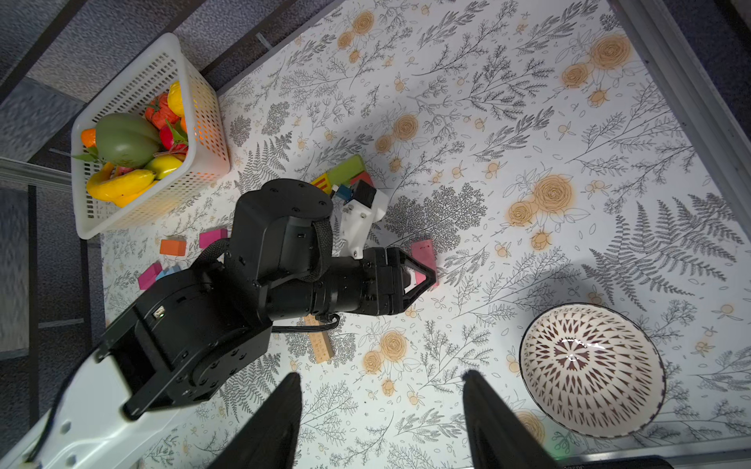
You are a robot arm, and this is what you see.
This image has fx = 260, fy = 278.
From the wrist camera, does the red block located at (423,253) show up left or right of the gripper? Right.
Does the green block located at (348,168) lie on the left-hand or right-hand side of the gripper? Left.
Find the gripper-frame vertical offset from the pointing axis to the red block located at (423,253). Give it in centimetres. Down 9.9 cm.
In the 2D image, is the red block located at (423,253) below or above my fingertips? Above.
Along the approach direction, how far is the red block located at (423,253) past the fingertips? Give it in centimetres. 26.3 cm.
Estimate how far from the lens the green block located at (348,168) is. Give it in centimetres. 41.8 cm.
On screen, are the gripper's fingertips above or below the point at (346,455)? Above.
